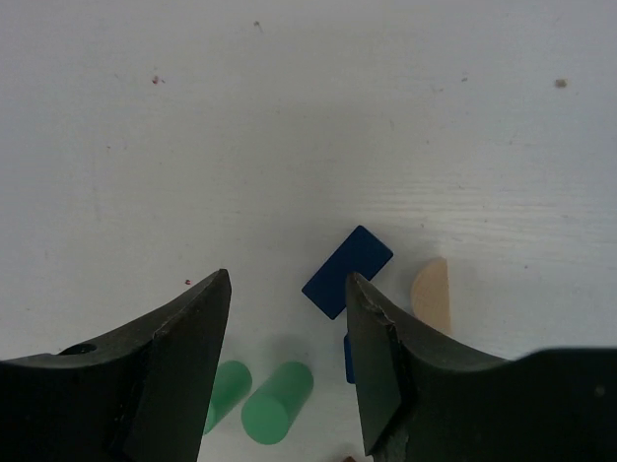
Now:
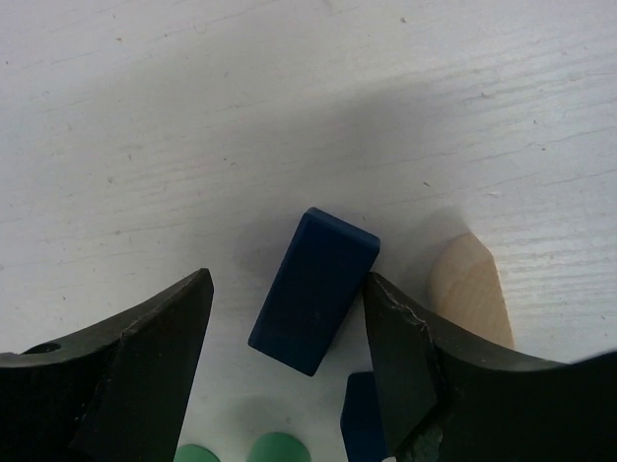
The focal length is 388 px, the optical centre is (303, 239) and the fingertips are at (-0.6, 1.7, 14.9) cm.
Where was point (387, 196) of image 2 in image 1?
[401, 228]
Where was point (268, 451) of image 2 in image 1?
[284, 375]
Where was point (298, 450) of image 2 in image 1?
[306, 377]
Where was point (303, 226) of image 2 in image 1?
[353, 230]
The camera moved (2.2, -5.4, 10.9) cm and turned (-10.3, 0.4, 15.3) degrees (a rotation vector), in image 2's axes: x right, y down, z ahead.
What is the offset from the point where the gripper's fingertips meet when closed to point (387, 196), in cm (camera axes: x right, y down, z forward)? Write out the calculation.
In image 1: (401, 228)
Lens distortion: small
With the camera's turn undone = (401, 228) rotated by (10.3, -0.4, -15.3) degrees = (385, 132)
Parallax in y = 132 − 196 = -64 px
Pixels from centre = 132 − 239 = -107 px
Depth = (focal length × move down − pixels from centre × move ahead) ÷ parallax = (388 × (-5.4) − (-107) × 10.9) ÷ (-64) = (-2095.2 − (-1166.3)) ÷ (-64) = -928.9 ÷ (-64) = 14.5 cm
Right of the camera = (x − centre x) × depth ÷ focal length = (387 − 303) × 14.5 ÷ 388 = 3.1 cm
Down from the camera = (y − centre y) × depth ÷ focal length = (196 − 239) × 14.5 ÷ 388 = -1.6 cm
From the fingertips = (right, down, depth) − fingertips = (3.1, -1.6, 14.5) − (-0.6, 1.7, 14.9) = (3.7, -3.3, -0.4) cm
Would closing now pinch that exact spot? no
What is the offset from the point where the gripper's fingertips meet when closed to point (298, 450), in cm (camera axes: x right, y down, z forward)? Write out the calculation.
In image 1: (306, 377)
Lens distortion: small
With the camera's turn undone = (306, 377) rotated by (10.3, -0.4, -15.3) degrees = (329, 298)
Parallax in y = 298 − 450 = -152 px
Pixels from centre = 298 − 239 = 59 px
Depth = (focal length × move down − pixels from centre × move ahead) ÷ parallax = (388 × (-5.4) − 59 × 10.9) ÷ (-152) = (-2095.2 − 643.1) ÷ (-152) = -2738.3 ÷ (-152) = 18.0 cm
Right of the camera = (x − centre x) × depth ÷ focal length = (298 − 303) × 18.0 ÷ 388 = -0.2 cm
Down from the camera = (y − centre y) × depth ÷ focal length = (450 − 239) × 18.0 ÷ 388 = 9.8 cm
From the fingertips = (right, down, depth) − fingertips = (-0.2, 9.8, 18.0) − (-0.6, 1.7, 14.9) = (0.4, 8.1, 3.1) cm
Would closing now pinch that exact spot? no
